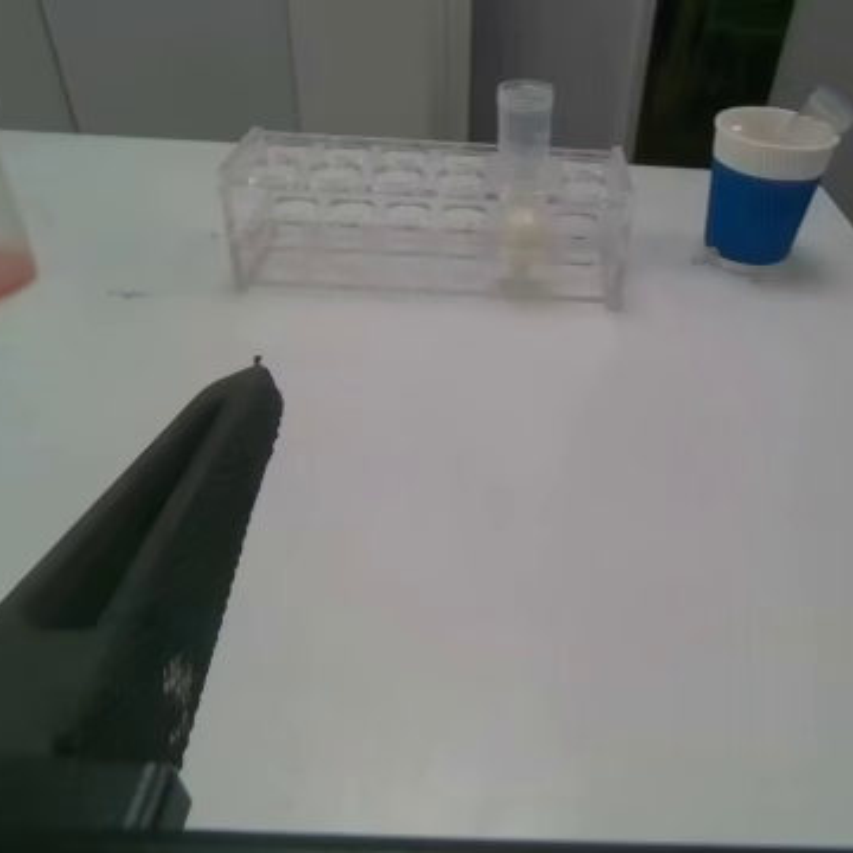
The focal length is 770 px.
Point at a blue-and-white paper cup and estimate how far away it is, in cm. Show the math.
Pixel: (775, 143)
Edges: (764, 263), (778, 110)
Apparent size = sqrt((778 - 764)^2 + (263 - 110)^2) = 154 px
Real size ≈ 10.0 cm
Distance = focal length * real size / apparent size = 770 * 10.0 / 154 = 50.0 cm
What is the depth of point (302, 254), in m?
0.476
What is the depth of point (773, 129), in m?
0.501
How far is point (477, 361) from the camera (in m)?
0.426
